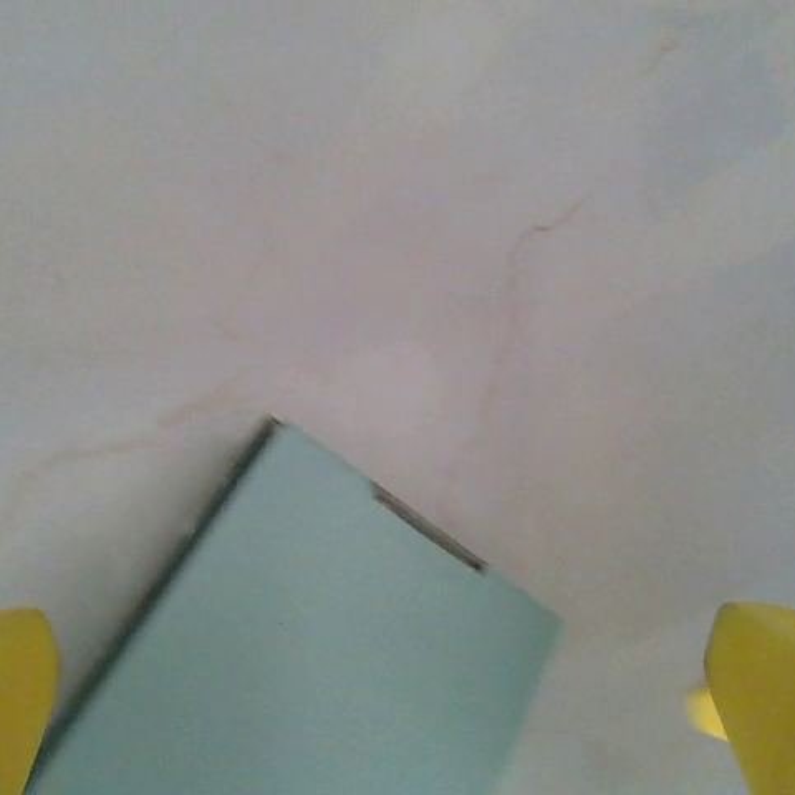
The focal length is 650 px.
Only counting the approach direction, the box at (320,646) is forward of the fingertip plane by 80mm.
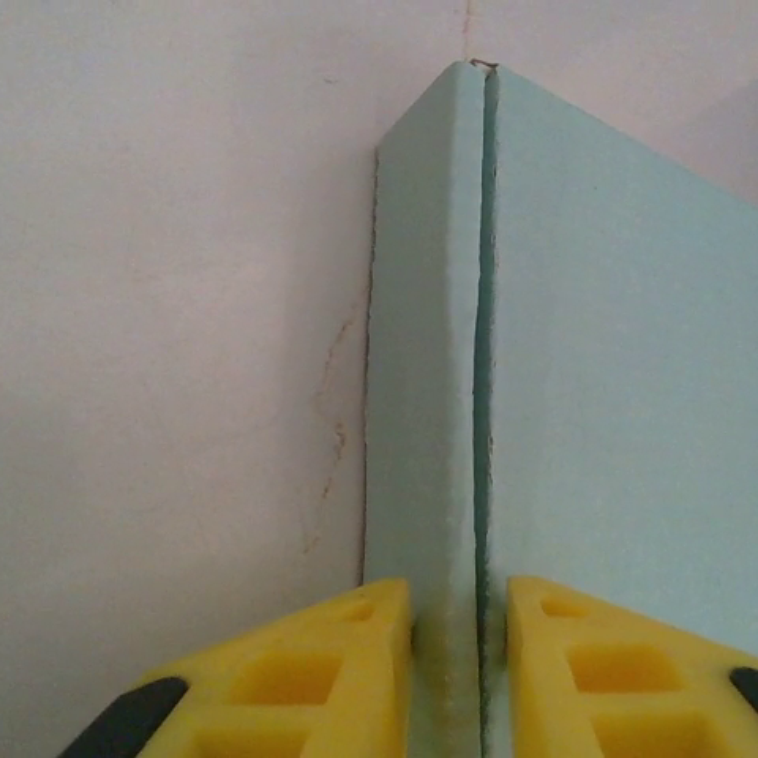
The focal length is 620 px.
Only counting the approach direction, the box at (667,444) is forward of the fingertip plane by 36mm.
